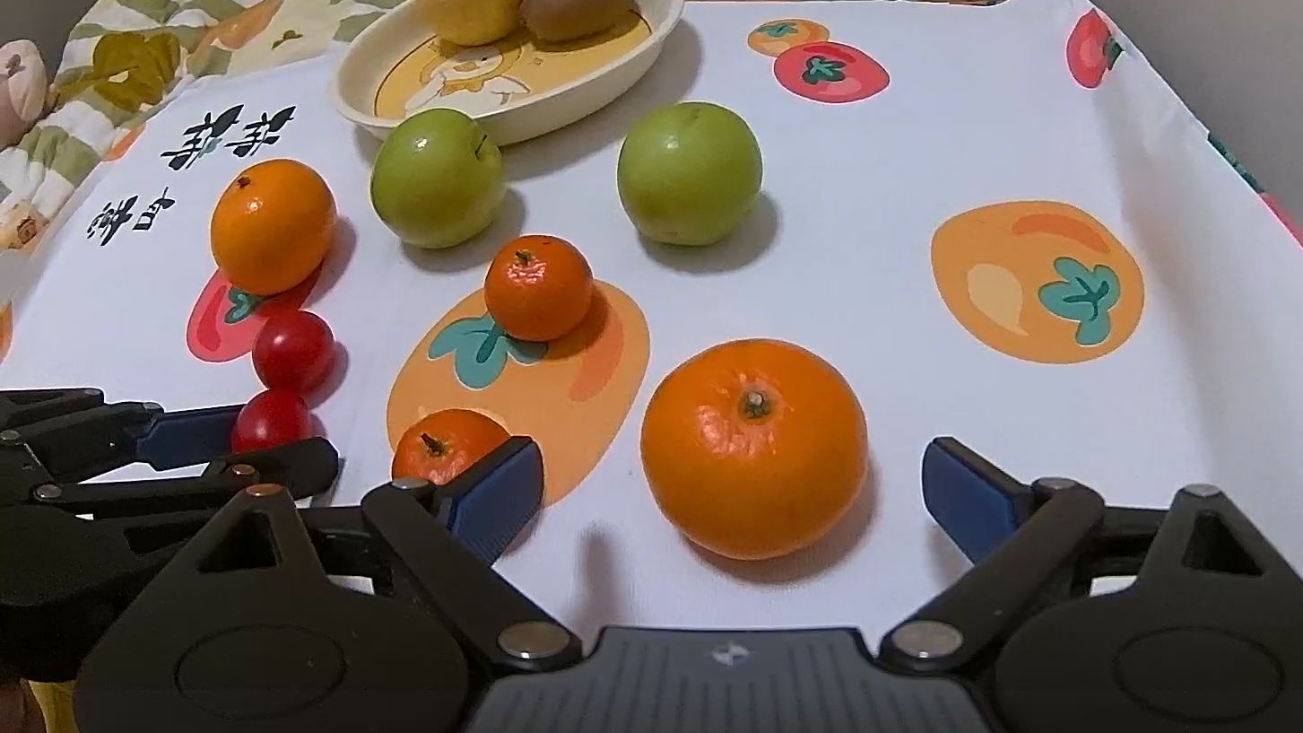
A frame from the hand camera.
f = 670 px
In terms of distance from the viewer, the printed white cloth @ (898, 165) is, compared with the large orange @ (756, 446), farther.
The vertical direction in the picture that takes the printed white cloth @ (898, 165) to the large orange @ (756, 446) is down.
